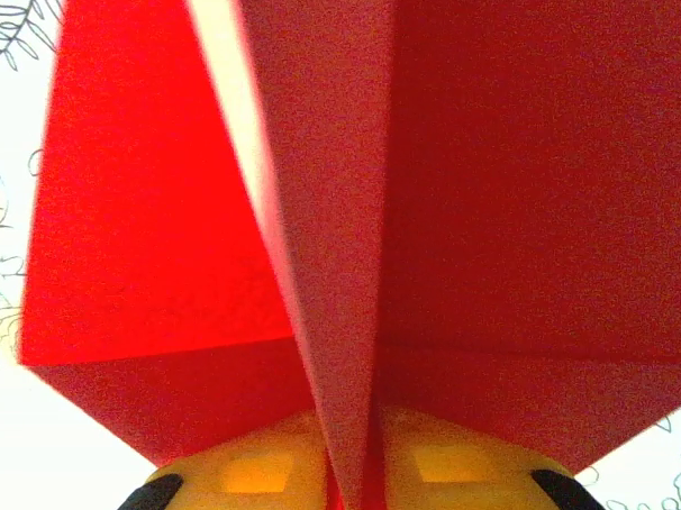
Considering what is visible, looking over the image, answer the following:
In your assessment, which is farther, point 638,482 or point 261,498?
point 638,482

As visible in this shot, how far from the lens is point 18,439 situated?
12.3 centimetres

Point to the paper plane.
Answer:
(492,191)

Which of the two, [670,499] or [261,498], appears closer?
[261,498]

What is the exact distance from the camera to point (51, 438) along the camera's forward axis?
0.12 m

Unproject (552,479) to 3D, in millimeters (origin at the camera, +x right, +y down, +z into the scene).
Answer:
(30, 32, 61)

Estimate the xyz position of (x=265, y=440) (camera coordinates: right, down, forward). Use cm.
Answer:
(-1.3, 3.1, 7.3)

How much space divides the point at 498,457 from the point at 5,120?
108mm

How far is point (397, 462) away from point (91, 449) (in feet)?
0.32

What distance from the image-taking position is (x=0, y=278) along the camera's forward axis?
3.99 inches

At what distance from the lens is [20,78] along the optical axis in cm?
8.2

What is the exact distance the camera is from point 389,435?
7.4 cm

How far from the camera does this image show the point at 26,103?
84mm

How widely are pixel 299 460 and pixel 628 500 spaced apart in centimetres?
8.6

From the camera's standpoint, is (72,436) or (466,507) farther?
(72,436)

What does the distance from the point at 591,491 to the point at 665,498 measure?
0.02 m

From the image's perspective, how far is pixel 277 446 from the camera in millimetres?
72

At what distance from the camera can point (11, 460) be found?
0.415 ft
